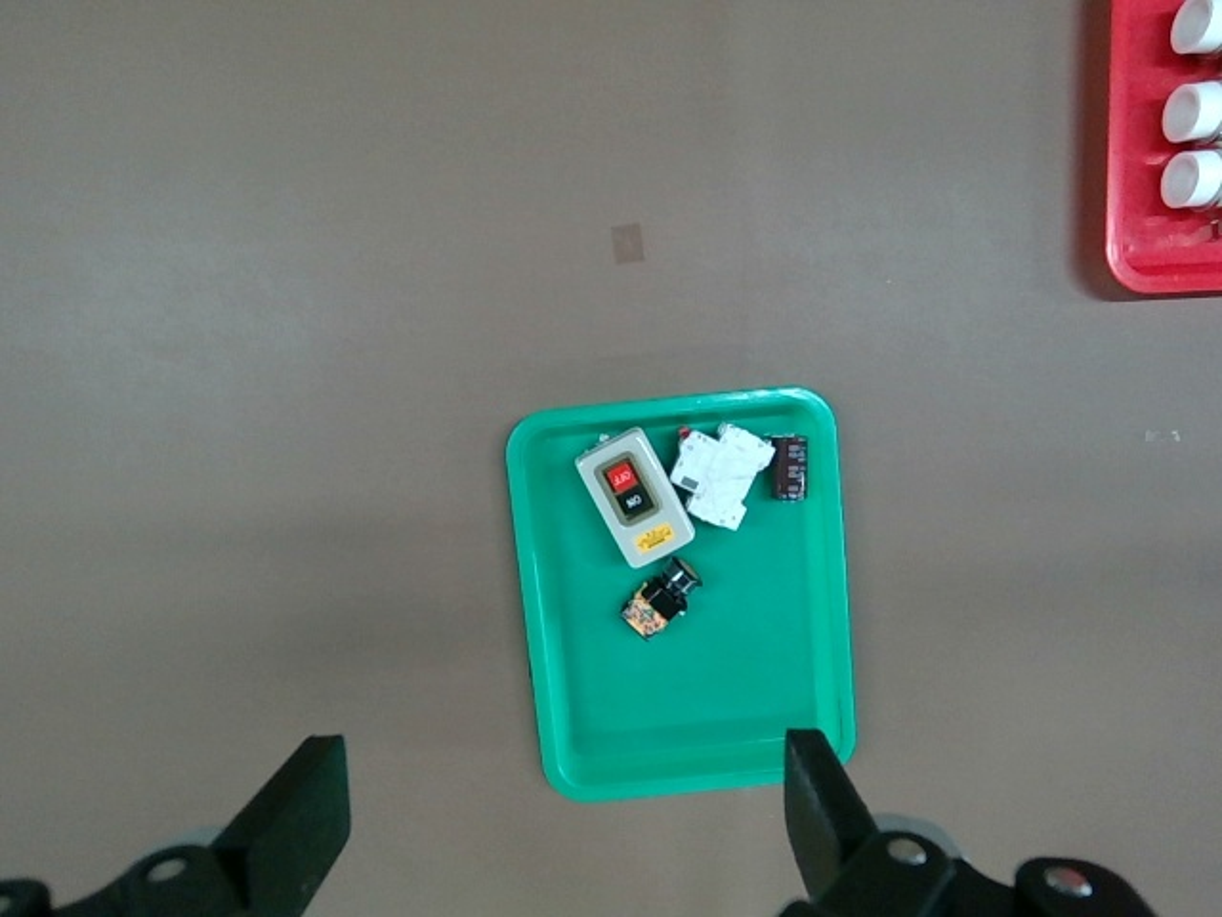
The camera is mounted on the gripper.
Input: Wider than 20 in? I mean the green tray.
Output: no
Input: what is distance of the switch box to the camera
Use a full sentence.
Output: The distance from the camera to the switch box is 22.4 in.
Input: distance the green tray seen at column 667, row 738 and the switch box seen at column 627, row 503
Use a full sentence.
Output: The distance of the green tray from the switch box is about 8.8 in.
